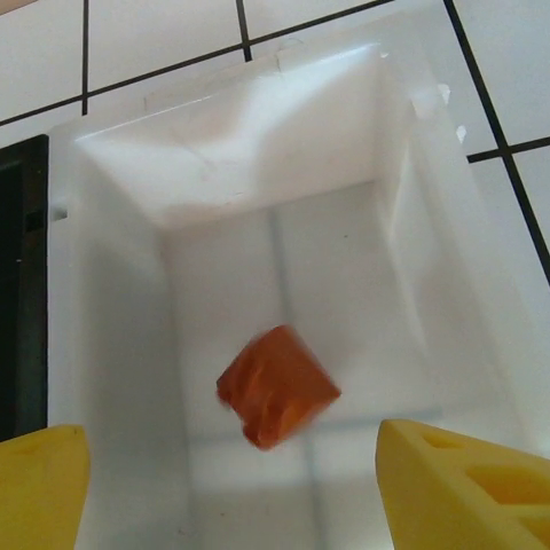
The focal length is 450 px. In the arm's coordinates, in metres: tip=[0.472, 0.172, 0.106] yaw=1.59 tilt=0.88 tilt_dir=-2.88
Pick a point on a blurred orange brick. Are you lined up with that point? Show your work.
Blurred orange brick: pixel (277, 385)
Spot straight below the gripper: (297, 453)
Offset right in the image ≈ -0.002 m
Offset up in the image ≈ 0.022 m
Image right, in the arm's axes = (cos(yaw), sin(yaw)) = (cos(1.59), sin(1.59)) = (-0.019, 1.000)
Image up, in the arm's axes = (-sin(yaw), cos(yaw)) = (-1.000, -0.019)
Move = offset right × image right + offset up × image up = -0.002 × (-0.019, 1.000) + 0.022 × (-1.000, -0.019) = (-0.022, -0.002) m
Goal = tip + move = (0.472, 0.172) + (-0.022, -0.002) = (0.450, 0.170) m
Length of the move = √((-0.022)² + (-0.002)²) = 0.022 m
Lined up (within 0.02 m)? 0.022 ≥ 0.02, so no
